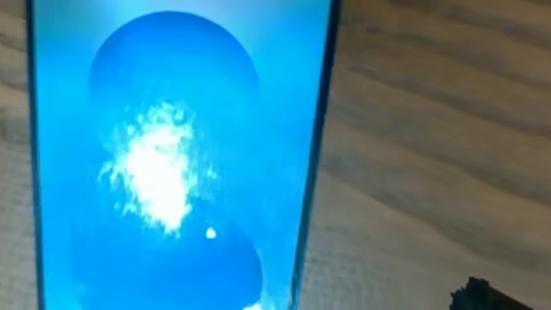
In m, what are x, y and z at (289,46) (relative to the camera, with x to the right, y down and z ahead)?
(0.003, -0.026, 0.135)

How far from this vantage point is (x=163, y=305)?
0.531 ft

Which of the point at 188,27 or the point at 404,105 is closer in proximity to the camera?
the point at 188,27

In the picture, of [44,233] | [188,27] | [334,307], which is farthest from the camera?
[334,307]

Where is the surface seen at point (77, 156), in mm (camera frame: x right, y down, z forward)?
(-51, 1, 142)

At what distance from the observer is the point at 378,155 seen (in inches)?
6.26

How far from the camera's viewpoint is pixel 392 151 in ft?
0.52

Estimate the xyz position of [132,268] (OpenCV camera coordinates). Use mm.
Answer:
(-40, 32, 156)

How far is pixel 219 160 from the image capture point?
0.475ft

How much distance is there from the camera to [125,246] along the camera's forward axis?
153mm

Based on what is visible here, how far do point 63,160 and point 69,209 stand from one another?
1.4 centimetres

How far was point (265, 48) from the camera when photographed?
0.441ft

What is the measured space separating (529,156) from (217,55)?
0.09 meters

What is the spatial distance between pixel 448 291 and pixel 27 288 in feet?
0.41

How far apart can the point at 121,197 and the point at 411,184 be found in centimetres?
7.8

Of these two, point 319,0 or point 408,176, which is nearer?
point 319,0

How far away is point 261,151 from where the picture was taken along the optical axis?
14.5 cm

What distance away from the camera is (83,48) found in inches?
5.18

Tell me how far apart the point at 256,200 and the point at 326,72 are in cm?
3.8

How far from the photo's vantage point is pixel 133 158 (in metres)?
0.14

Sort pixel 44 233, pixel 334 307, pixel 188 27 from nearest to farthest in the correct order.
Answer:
pixel 188 27
pixel 44 233
pixel 334 307

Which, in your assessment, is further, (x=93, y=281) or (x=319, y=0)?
(x=93, y=281)

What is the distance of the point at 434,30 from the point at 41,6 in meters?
0.10
